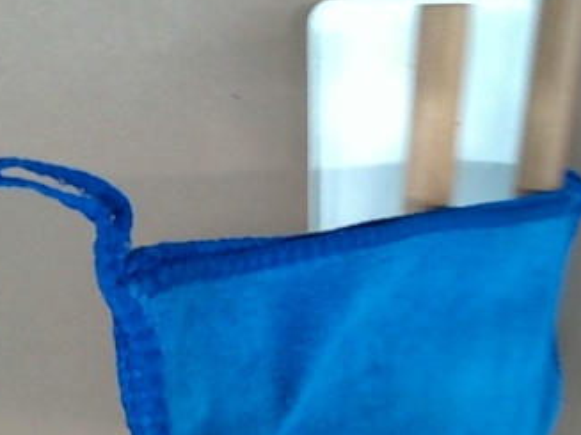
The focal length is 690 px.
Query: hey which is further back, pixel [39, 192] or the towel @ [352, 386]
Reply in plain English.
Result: Pixel [39, 192] is further.
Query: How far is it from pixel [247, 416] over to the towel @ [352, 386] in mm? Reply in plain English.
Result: Just about 47 millimetres.
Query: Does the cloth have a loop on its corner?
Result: Yes, it does.
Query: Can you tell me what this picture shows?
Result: A blue cloth with a corner loop partly covers a white object with two light-brown strips, on a plain greyish-brown surface.
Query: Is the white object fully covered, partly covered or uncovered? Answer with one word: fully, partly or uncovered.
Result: Partly
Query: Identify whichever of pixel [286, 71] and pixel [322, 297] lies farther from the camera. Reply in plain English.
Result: That would be pixel [286, 71].
